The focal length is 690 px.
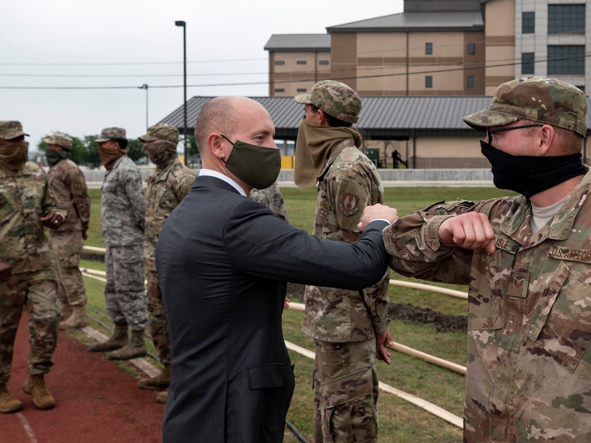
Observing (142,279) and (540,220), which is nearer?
(540,220)

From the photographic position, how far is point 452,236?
2.64 meters

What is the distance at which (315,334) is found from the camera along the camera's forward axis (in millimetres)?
4330

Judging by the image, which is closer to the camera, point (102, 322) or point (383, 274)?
point (383, 274)

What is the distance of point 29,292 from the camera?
6.83 meters

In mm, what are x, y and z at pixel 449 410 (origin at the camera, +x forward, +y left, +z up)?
(6188, -1393, -1703)

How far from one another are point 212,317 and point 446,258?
977mm

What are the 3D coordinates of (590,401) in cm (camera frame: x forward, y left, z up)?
(237, -102, -63)

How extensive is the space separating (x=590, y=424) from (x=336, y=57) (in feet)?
233

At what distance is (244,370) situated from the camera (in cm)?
271

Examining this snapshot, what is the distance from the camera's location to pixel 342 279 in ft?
8.84

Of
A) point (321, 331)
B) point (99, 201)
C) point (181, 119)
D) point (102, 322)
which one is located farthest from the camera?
point (181, 119)

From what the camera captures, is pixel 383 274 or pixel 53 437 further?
pixel 53 437

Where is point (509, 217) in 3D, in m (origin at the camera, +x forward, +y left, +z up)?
(2.74, -0.85, 0.02)

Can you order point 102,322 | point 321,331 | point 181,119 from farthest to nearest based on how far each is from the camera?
1. point 181,119
2. point 102,322
3. point 321,331

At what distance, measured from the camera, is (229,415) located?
2.68 metres

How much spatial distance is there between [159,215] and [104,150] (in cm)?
169

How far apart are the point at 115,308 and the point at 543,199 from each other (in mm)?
7096

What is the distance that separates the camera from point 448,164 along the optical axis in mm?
47309

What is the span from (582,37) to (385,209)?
62.8m

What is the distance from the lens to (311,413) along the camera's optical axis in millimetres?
6261

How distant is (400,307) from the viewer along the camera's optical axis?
10.4m

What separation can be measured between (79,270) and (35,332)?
337 centimetres
